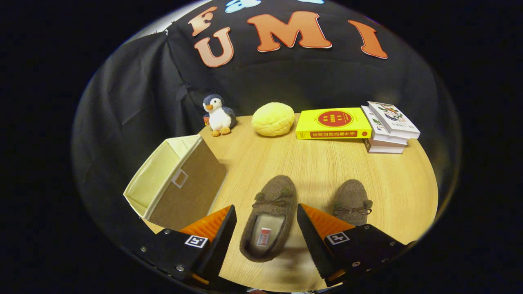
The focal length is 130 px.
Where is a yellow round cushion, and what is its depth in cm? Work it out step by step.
Position in the image: (273, 119)
Opposite edges: (251, 119), (294, 119)
Apparent size = 294 - 251 = 43 px
Real size ~ 15.7 cm
Depth = focal length * real size / apparent size = 130 * 15.7 / 43 = 47.5 cm
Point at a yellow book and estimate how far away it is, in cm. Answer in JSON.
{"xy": [333, 123], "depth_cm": 41.5}
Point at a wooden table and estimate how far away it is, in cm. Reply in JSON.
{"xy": [319, 163], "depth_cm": 36.6}
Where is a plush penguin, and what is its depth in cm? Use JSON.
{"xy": [219, 115], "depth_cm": 57.2}
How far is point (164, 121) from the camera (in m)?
0.796
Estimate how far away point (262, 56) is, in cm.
50.2
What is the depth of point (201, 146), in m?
0.298
